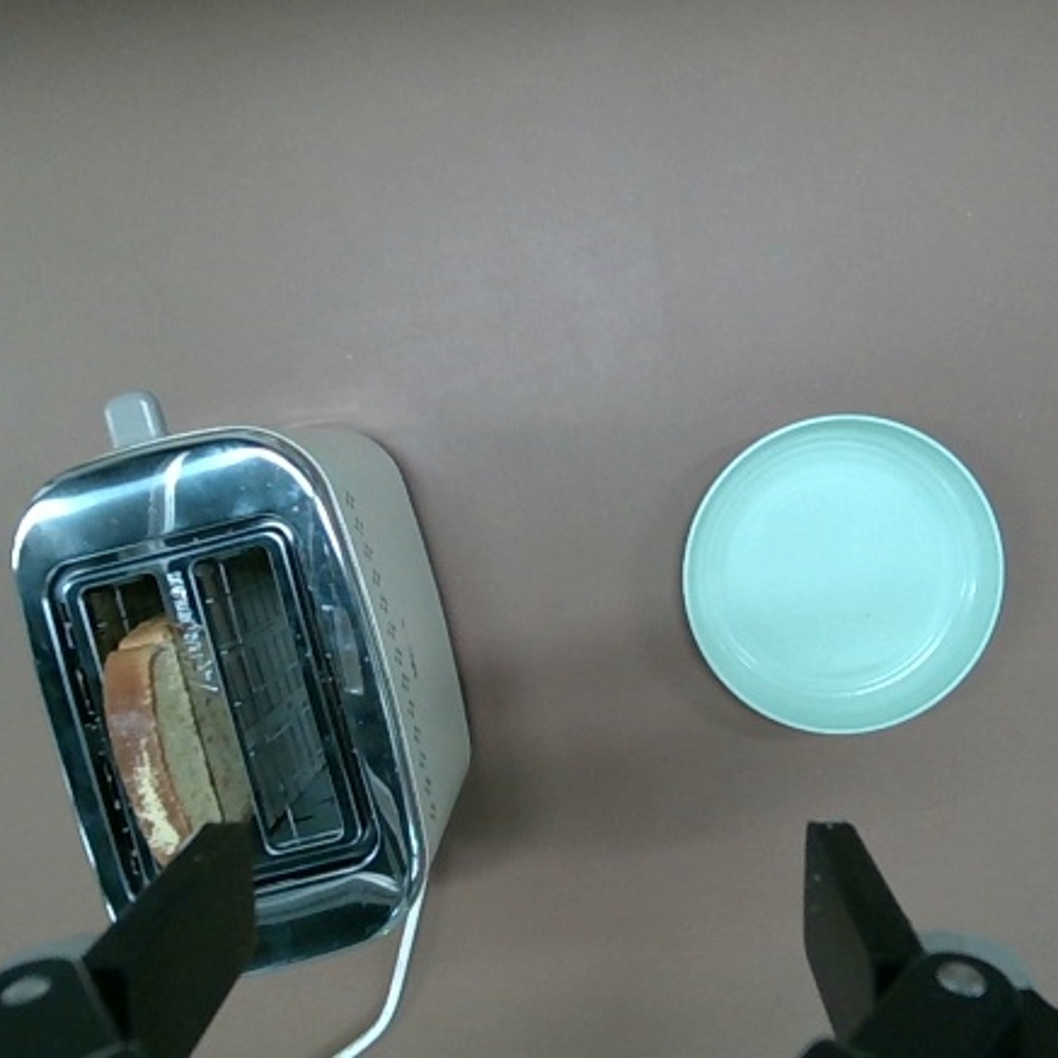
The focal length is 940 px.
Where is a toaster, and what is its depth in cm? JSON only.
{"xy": [274, 543], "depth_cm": 41.6}
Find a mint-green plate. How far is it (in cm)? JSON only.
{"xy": [843, 548], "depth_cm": 59.2}
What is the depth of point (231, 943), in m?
0.142
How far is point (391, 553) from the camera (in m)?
0.495
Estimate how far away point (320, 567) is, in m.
0.418
